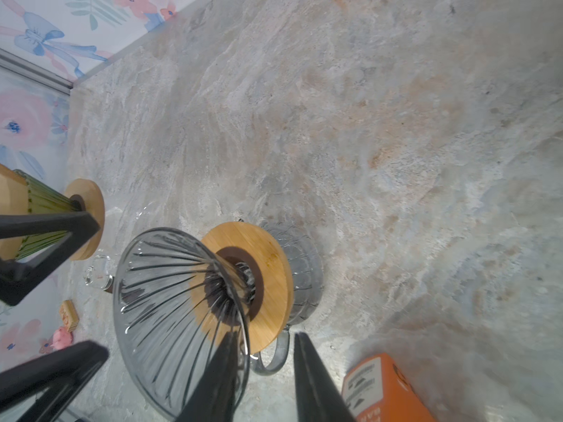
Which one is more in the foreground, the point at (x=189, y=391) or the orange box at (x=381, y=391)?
the point at (x=189, y=391)
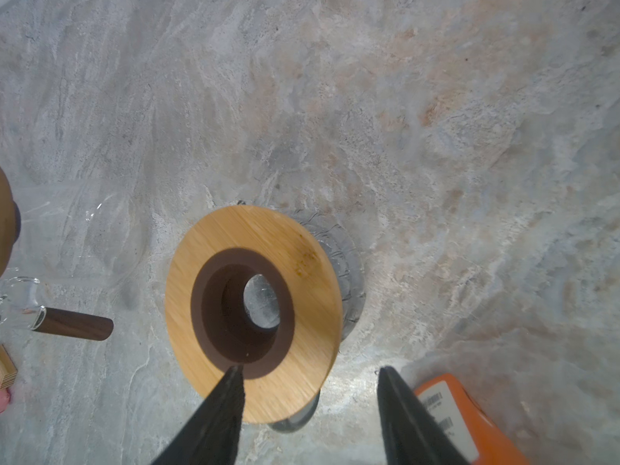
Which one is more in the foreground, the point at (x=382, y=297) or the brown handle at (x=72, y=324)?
the point at (x=382, y=297)
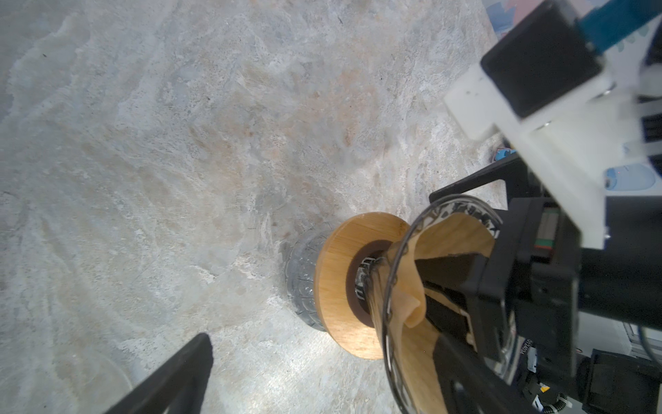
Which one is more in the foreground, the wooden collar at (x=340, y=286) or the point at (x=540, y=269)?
the point at (x=540, y=269)
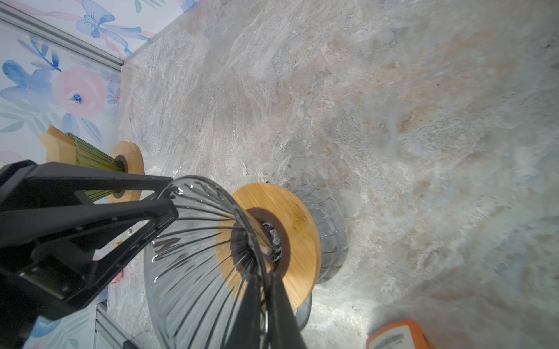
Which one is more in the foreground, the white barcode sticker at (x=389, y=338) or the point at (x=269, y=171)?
the white barcode sticker at (x=389, y=338)
